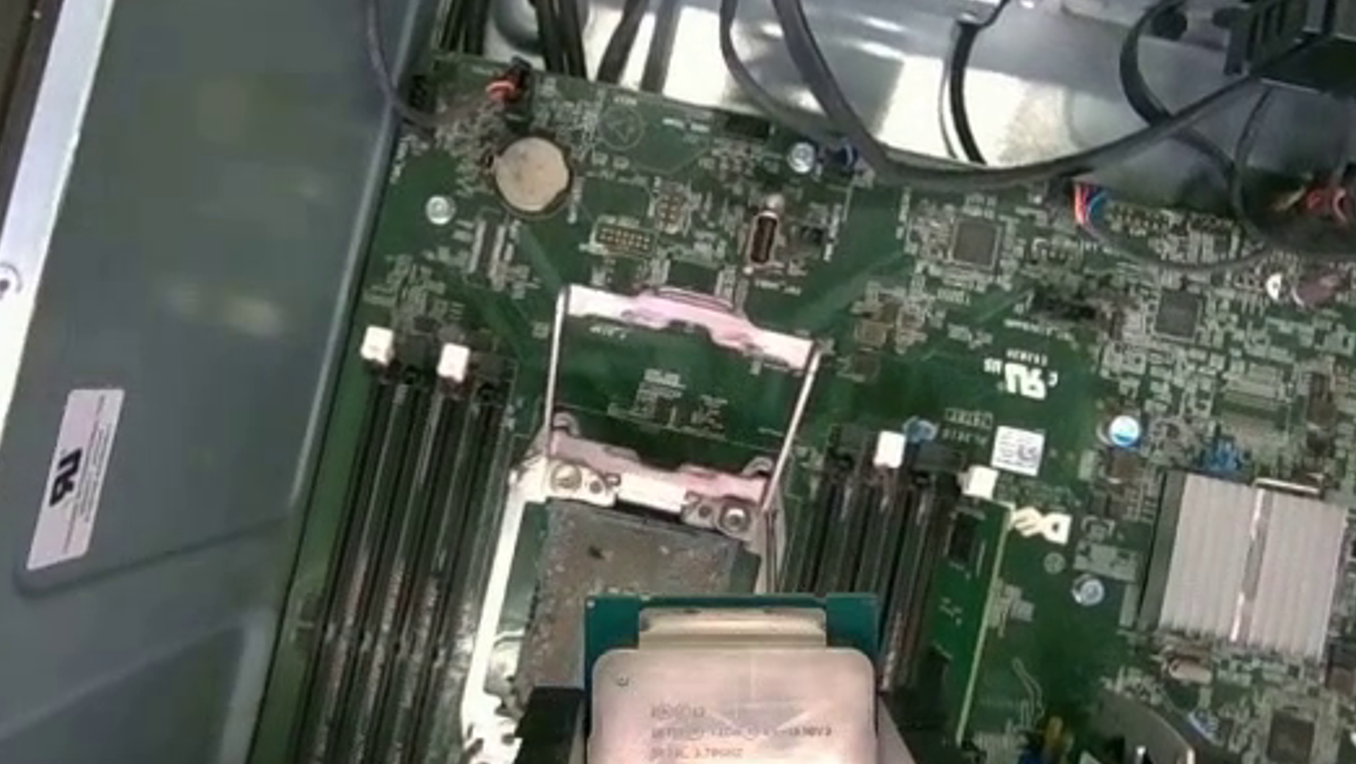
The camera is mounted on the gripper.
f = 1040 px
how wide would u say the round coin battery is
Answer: 0.9in
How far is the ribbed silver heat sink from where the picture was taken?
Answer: 10.5in
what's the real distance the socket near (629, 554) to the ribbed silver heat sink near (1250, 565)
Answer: 6.4in
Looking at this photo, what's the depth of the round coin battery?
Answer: 11.0in
